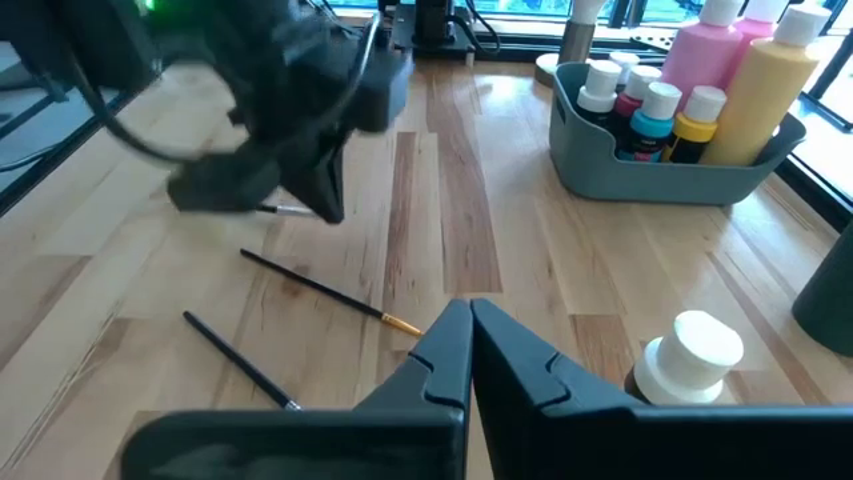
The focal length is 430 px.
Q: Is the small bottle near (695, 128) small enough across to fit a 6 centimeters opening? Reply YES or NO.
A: YES
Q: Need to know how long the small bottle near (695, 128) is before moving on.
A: ~6.4 centimeters
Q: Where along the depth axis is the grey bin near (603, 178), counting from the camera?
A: ~37.9 centimeters
